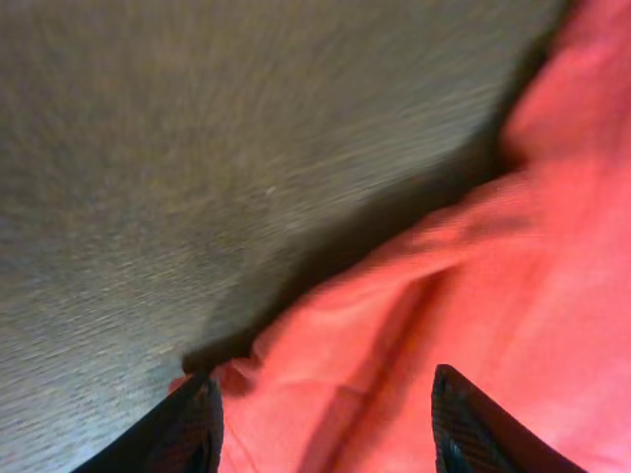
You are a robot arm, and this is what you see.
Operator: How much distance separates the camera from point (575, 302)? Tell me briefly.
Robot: Close to 14 centimeters.
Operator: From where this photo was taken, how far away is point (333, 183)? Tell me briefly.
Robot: About 13 centimeters from the camera.
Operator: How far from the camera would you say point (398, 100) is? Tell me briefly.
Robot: The depth is 12 centimeters.
